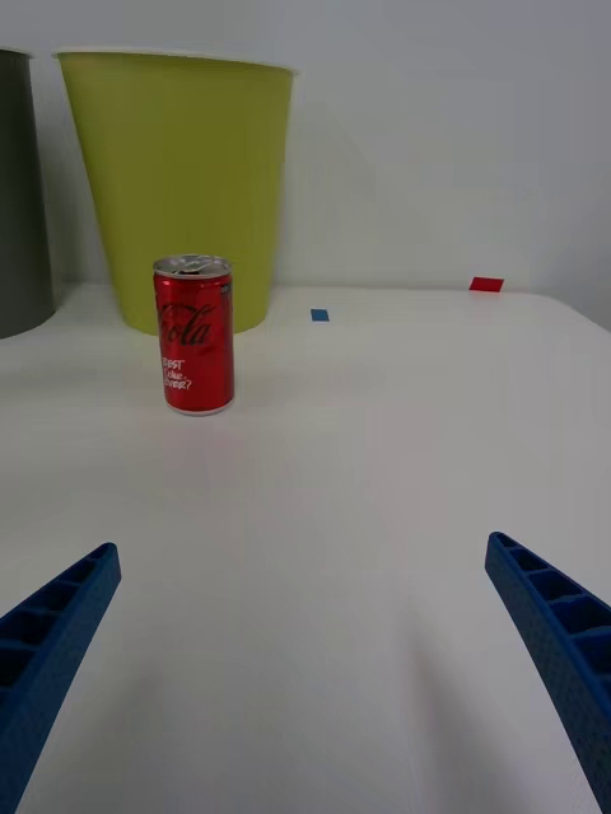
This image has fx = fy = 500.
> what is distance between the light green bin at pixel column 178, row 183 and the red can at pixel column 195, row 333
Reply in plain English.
Measured in 3D, the distance from the light green bin to the red can is 6.2 in.
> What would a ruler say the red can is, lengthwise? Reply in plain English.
The longest side of the red can is approximately 4.3 in.
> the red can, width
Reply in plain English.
To grasp the red can, the gripper must open about 2.0 in.
